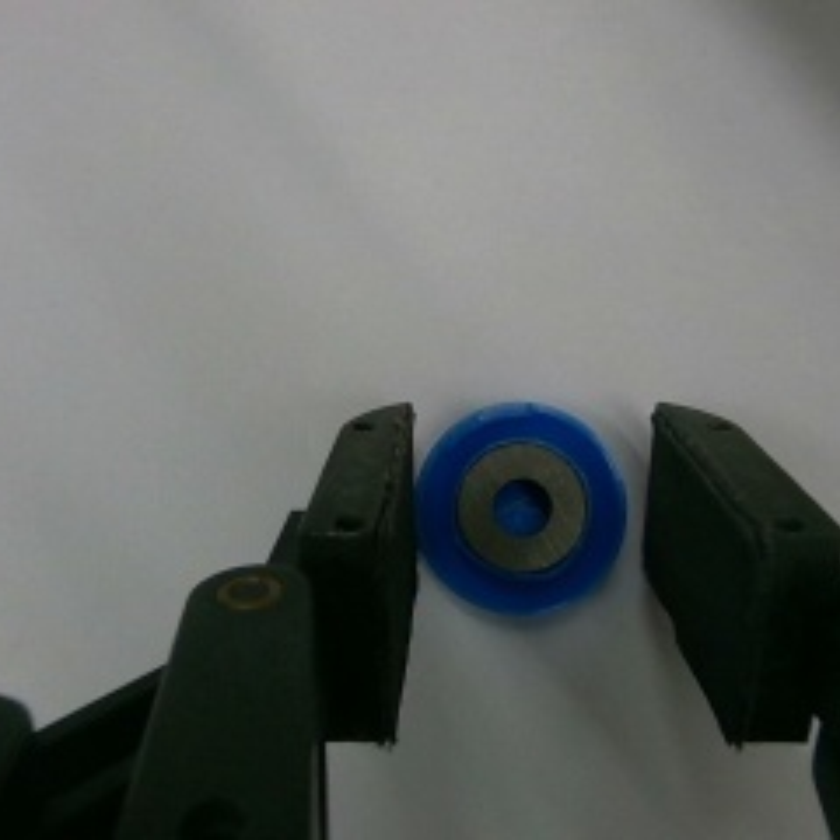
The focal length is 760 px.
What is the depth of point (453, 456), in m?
0.090
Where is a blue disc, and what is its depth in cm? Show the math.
Pixel: (547, 516)
Edges: (521, 404), (521, 614)
Size in the image = 614 - 404 = 210 px
Physical size ≈ 2.5 cm
Distance from the camera = focal length * physical size / size in the image = 760 * 2.5 / 210 = 9.0 cm
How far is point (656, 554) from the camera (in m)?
0.090
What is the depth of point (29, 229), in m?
0.123
